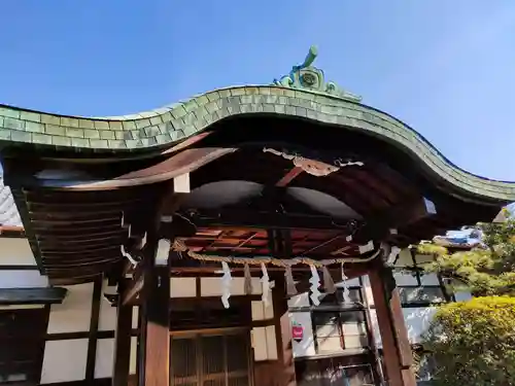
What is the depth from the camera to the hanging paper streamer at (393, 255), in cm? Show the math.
Edge pixels: (396, 246), (389, 266)
True size across the line of sight: about 29.5 cm
Size in the image = sqrt((396 - 389)^2 + (266 - 246)^2) = 21 px
Focal length: about 370 px
Depth = focal length * true size / size in the image = 370 * 29.5 / 21 = 519.8 cm
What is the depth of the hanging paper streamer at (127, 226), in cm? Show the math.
Edge pixels: (123, 211), (129, 237)
True size across the line of sight: about 27.3 cm
Size in the image = sqrt((129 - 123)^2 + (237 - 211)^2) = 27 px
Depth = focal length * true size / size in the image = 370 * 27.3 / 27 = 374.1 cm
